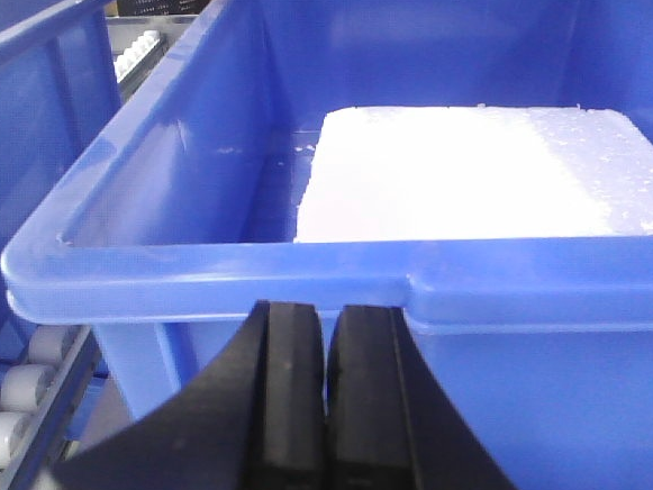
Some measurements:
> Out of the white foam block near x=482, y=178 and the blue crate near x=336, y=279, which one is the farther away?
white foam block
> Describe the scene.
A dark two-fingered gripper points towards a large blue plastic bin holding a white, foam-like block. Part of another blue bin is visible on the left, along with rows of pale rollers in metal tracks.
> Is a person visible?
No, nobody is visible.
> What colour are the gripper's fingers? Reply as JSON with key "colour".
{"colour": "black"}
